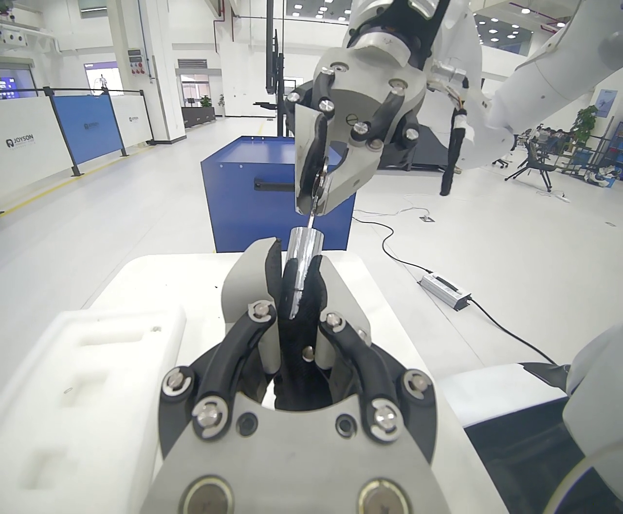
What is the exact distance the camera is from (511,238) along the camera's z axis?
2160 mm

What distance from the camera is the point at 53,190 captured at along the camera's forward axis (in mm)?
2788

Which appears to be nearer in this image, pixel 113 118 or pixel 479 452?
pixel 479 452

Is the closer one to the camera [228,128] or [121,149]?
[121,149]

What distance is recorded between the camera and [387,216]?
2473 mm

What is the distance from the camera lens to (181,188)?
2.930m

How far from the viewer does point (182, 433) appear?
0.053 metres

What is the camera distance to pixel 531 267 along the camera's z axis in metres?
1.764

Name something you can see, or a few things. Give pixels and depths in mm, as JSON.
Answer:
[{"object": "grey power brick", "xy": [446, 291], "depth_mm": 1356}]

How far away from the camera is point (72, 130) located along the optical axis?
3.239 meters

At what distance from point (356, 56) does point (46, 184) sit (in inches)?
183.11

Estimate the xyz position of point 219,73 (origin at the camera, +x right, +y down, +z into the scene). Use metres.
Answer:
(-2.090, -4.981, 5.962)

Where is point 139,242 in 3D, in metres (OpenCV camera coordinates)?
(-1.248, -0.146, 1.806)

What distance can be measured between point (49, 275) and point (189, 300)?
5.597ft

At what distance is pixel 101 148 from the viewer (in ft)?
12.717

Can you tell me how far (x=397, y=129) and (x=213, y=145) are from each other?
579.0 cm

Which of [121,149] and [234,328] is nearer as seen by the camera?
[234,328]

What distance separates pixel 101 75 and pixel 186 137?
6.603 ft
